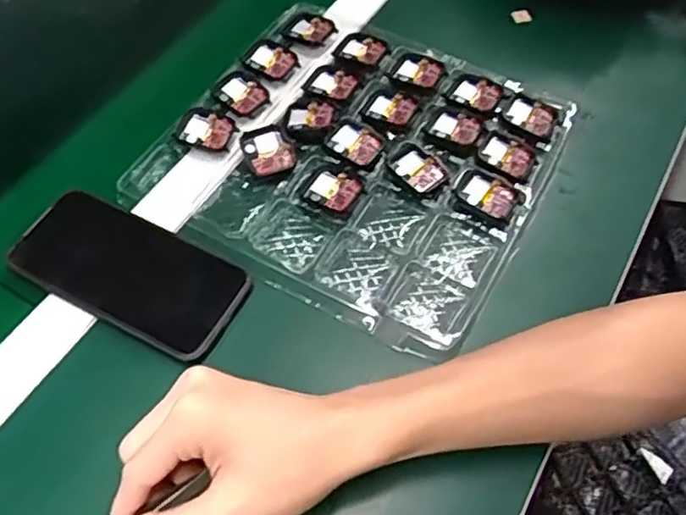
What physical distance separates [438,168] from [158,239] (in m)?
0.217

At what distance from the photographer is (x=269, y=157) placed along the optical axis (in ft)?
1.660

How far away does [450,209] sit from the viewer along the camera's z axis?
1.599 feet

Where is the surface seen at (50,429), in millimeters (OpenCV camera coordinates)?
(-241, 141, 541)

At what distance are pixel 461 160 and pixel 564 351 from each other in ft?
0.598

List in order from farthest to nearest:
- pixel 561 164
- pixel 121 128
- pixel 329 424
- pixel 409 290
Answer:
1. pixel 121 128
2. pixel 561 164
3. pixel 409 290
4. pixel 329 424

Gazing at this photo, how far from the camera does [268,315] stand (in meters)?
0.454

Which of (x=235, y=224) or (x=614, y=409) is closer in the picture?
(x=614, y=409)

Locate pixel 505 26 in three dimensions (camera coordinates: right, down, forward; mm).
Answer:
(155, -220, 624)

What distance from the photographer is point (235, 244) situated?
47.1 centimetres

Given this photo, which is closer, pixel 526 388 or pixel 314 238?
pixel 526 388

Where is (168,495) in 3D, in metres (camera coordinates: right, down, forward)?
(-0.097, 0.133, 0.366)

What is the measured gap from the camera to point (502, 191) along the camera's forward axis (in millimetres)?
491

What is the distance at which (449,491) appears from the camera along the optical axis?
0.381 meters

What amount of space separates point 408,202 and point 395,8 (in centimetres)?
23.9

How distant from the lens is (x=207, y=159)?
0.527 m

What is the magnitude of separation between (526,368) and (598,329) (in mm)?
57

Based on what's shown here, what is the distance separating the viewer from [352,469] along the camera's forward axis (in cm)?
35.2

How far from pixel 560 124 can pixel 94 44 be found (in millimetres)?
685

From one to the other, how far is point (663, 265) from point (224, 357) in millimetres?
1066

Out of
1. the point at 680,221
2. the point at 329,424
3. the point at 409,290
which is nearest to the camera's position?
the point at 329,424

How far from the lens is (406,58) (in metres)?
0.562

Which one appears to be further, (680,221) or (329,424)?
(680,221)
